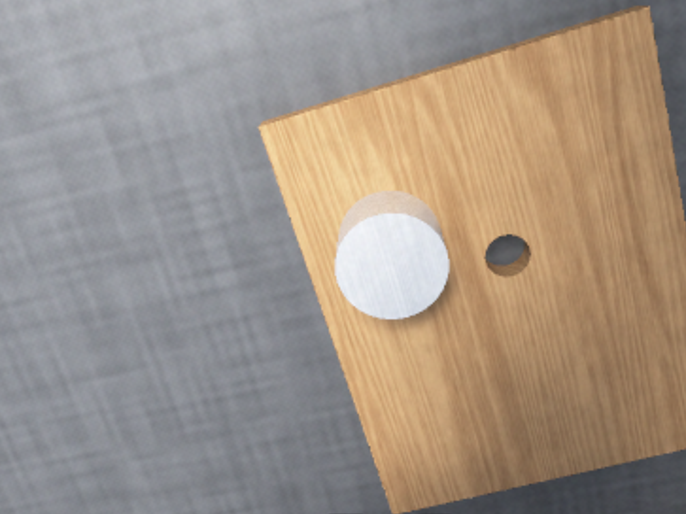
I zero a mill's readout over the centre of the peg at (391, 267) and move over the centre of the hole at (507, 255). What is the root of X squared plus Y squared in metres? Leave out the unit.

0.044

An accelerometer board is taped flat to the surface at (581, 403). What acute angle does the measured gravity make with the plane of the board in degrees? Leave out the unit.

90

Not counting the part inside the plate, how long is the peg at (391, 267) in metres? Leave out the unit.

0.028

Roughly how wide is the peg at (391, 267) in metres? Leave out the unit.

0.038

